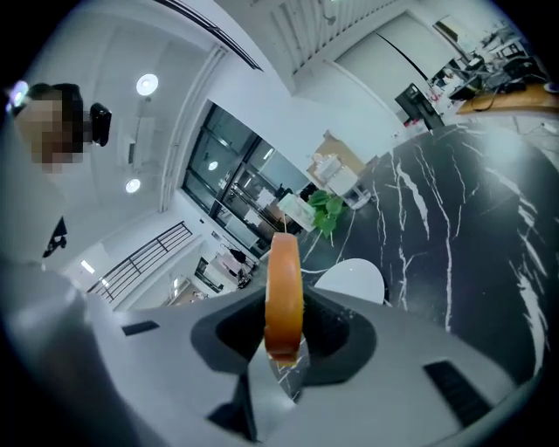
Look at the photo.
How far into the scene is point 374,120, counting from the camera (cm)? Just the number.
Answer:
201.3
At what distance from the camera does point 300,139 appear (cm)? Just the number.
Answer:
266.3
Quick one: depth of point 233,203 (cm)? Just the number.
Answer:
409.8
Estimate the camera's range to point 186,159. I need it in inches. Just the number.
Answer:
143.0
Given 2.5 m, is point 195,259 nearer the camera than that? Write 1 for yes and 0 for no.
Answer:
0
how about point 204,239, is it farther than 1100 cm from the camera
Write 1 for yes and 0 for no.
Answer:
0
